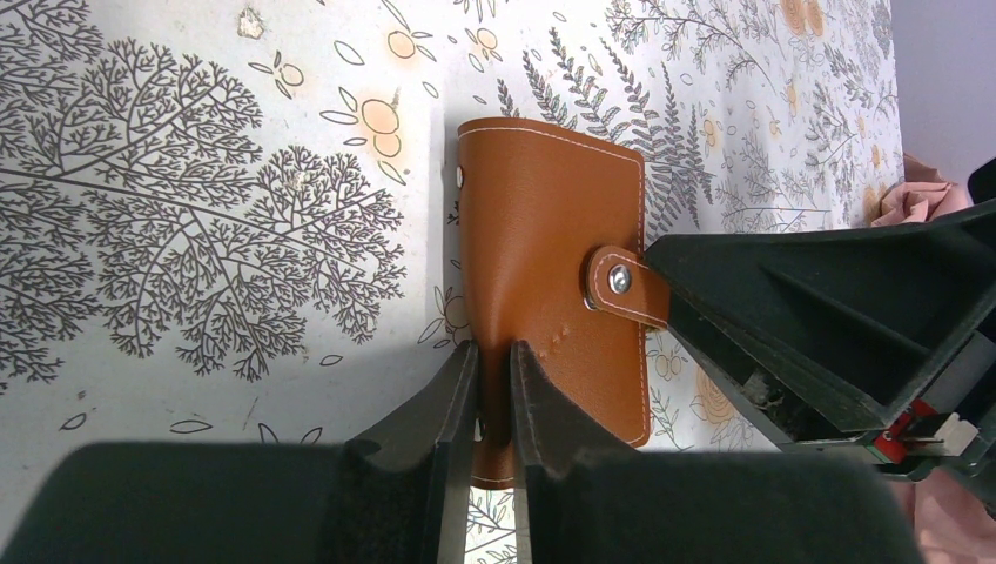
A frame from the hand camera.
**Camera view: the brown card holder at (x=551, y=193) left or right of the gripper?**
right

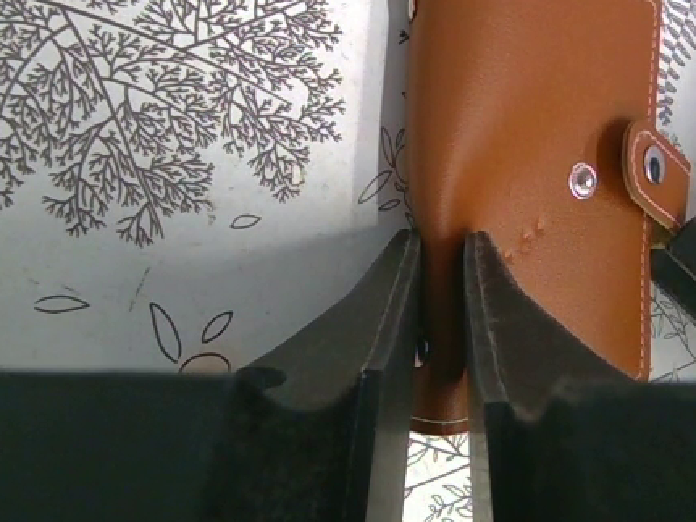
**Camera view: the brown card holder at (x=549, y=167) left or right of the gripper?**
right

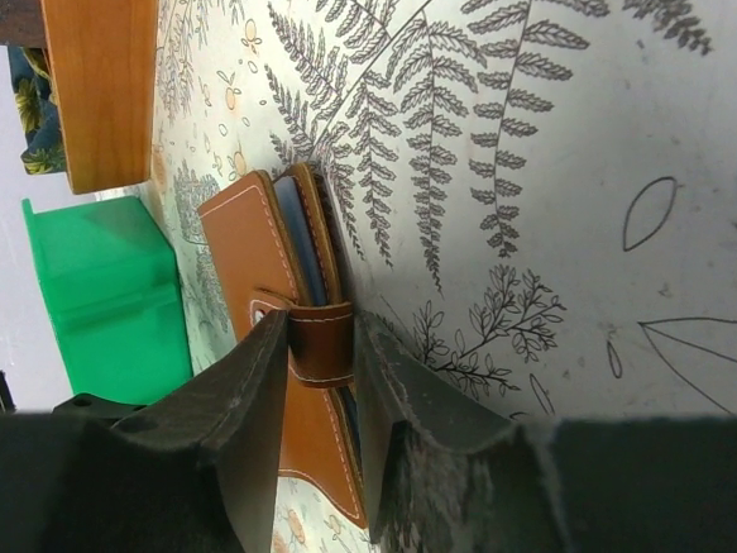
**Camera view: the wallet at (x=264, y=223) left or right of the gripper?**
left

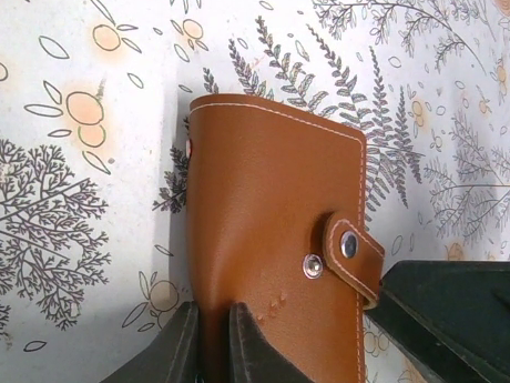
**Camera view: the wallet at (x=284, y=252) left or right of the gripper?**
right

